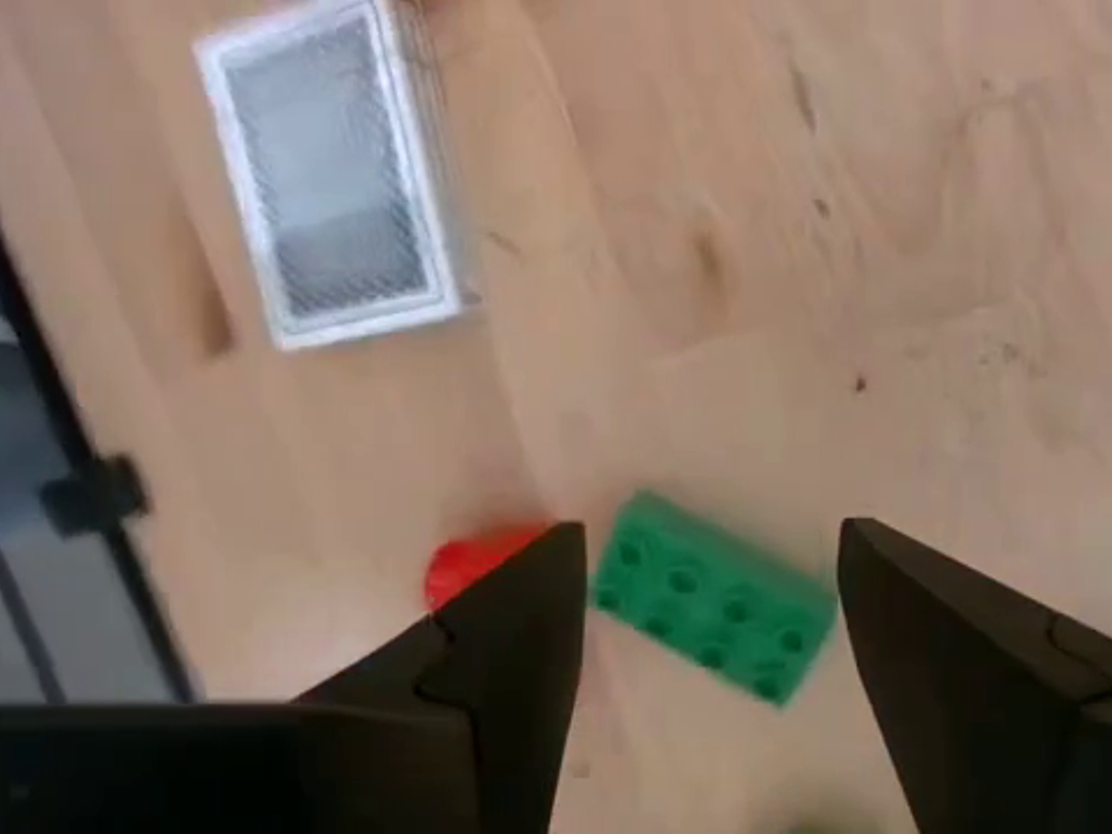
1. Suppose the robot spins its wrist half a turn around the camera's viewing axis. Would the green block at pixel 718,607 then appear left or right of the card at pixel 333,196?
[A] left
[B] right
[A]
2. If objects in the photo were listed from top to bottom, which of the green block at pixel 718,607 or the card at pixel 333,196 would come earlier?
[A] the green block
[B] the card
[B]
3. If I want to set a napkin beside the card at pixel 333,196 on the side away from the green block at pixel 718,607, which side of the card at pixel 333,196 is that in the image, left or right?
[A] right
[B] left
[B]
